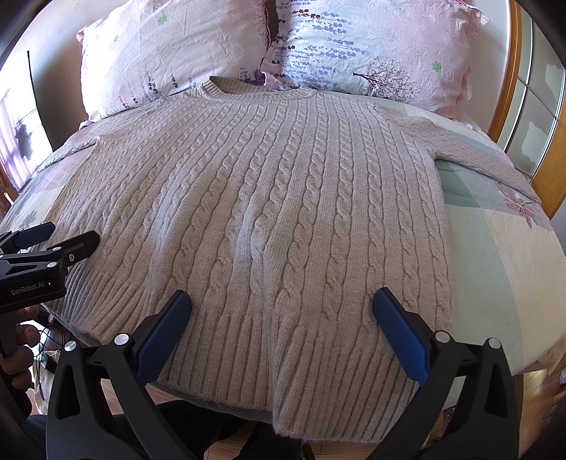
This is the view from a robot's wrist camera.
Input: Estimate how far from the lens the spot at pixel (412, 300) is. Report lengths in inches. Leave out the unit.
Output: 4.4
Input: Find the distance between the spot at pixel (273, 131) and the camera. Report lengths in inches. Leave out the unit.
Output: 8.5
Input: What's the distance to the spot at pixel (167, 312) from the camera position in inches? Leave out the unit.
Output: 3.4
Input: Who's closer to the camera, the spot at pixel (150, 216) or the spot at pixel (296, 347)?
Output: spot at pixel (296, 347)
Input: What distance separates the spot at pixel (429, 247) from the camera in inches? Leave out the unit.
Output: 5.3
